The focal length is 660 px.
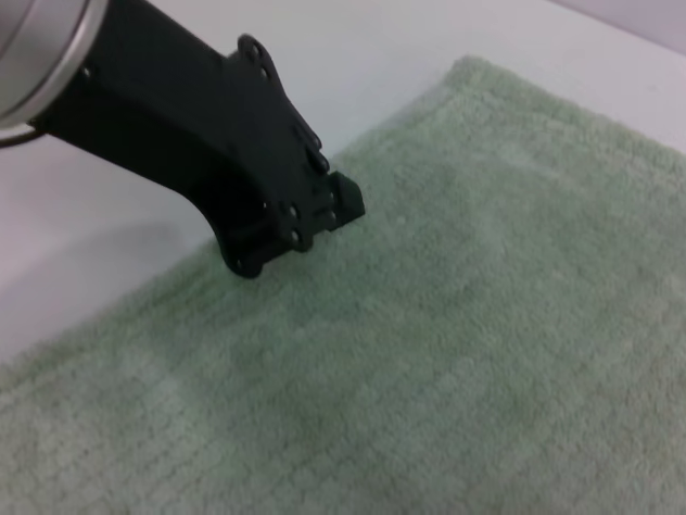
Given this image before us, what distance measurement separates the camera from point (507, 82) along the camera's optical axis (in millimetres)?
356

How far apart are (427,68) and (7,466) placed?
0.940 feet

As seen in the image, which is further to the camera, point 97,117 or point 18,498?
point 18,498

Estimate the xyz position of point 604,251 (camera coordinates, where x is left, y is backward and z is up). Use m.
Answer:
(-0.111, -0.281, 0.003)

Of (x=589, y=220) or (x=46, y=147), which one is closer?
(x=589, y=220)

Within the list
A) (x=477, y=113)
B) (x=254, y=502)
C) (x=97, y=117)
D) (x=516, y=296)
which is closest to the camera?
(x=97, y=117)

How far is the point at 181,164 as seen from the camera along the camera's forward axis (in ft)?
0.68

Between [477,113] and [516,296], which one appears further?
[477,113]

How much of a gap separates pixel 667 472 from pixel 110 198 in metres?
0.27

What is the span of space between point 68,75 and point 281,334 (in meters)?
0.13

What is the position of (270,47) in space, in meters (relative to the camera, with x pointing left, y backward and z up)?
(0.044, -0.401, 0.127)

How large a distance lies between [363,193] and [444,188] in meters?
0.04

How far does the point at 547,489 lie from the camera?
0.22 metres

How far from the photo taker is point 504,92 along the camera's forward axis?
1.152ft

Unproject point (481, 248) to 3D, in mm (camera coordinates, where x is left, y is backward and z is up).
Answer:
(-60, -286, 4)

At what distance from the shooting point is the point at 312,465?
0.745 ft

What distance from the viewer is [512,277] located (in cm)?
27.5

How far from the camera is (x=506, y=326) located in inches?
10.23

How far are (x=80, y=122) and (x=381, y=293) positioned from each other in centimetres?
13.9

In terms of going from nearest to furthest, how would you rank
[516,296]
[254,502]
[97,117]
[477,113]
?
1. [97,117]
2. [254,502]
3. [516,296]
4. [477,113]

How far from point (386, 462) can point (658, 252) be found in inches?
5.82

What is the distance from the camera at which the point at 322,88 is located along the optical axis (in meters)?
0.37

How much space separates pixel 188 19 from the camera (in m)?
0.42
